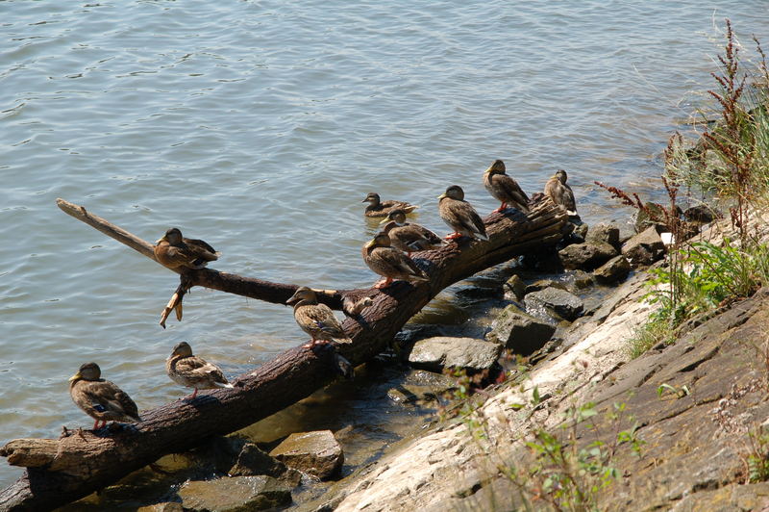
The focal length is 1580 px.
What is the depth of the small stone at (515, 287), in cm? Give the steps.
Endpoints: (515, 274), (515, 301)
Physical span ≈ 36.6 cm
Span in pixels = 301 − 274 = 27 px
Depth = focal length × physical span / span in pixels = 1580 × 36.6 / 27 = 2141.8 cm
